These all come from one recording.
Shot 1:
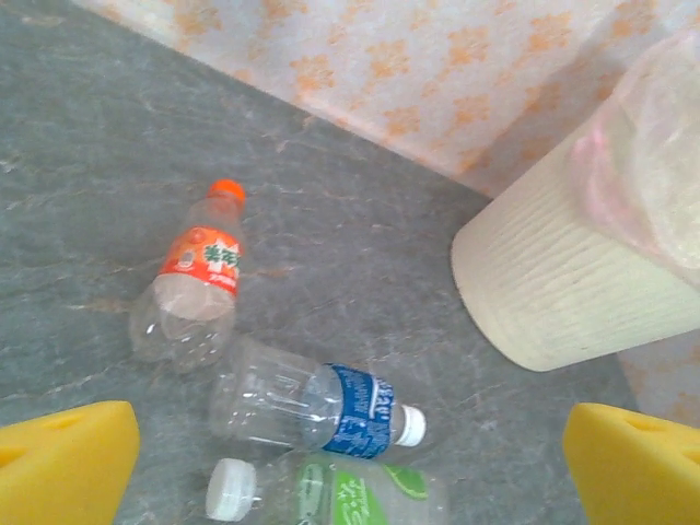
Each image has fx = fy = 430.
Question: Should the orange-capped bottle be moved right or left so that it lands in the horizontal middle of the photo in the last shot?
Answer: Right

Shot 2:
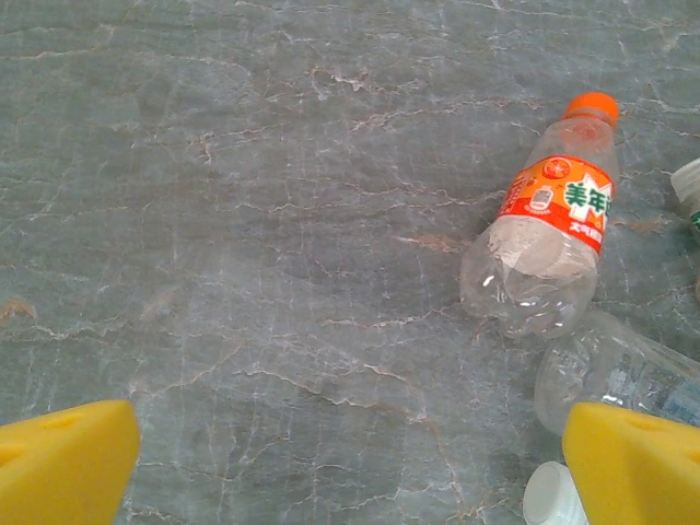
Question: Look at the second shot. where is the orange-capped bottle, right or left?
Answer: Right

